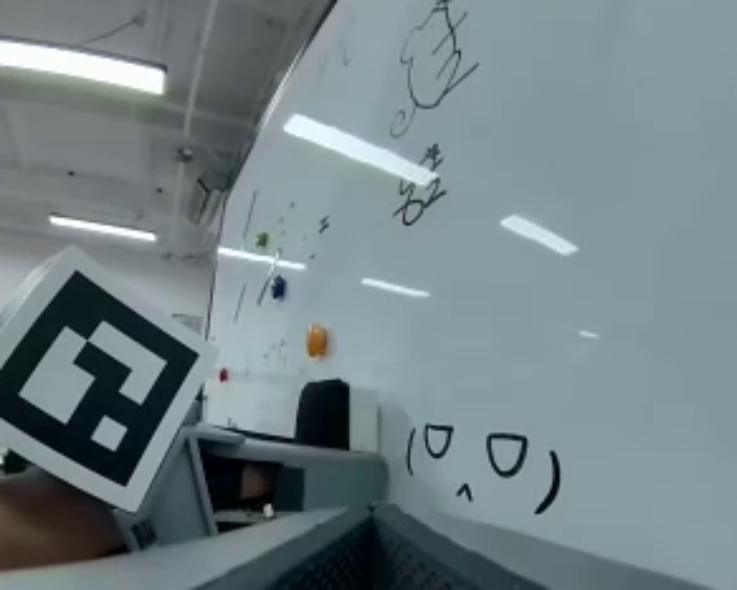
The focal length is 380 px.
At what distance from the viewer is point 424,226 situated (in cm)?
22.2

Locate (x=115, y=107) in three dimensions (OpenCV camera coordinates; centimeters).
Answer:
(-217.6, -164.0, 280.0)

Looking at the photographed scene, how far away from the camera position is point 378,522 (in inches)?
3.69

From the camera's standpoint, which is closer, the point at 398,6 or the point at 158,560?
the point at 158,560

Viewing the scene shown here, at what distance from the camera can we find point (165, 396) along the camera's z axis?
11.5 cm

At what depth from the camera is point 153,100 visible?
2.798m

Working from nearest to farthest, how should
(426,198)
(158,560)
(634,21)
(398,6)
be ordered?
1. (158,560)
2. (634,21)
3. (426,198)
4. (398,6)

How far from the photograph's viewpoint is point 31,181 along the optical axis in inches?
133.79

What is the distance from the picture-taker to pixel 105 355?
106 mm

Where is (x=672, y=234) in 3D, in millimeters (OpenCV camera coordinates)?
(97, -21, 103)

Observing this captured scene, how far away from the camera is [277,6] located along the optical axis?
85.94 inches

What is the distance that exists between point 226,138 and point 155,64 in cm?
136.5

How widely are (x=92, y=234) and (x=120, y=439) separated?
561.0 cm

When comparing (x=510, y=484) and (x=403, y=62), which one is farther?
(x=403, y=62)

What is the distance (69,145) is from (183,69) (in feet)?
5.223

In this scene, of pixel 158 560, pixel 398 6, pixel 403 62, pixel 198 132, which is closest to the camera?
pixel 158 560

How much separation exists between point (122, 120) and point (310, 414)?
12.594 ft

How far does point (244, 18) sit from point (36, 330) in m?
2.961

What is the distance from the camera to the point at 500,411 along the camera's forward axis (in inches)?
5.95

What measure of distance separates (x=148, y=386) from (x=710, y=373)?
17.2 centimetres

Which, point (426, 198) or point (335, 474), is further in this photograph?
point (426, 198)

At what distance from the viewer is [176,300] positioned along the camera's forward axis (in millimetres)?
4981

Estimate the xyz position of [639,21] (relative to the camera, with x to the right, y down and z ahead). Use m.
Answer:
(0.107, -0.111, 0.116)
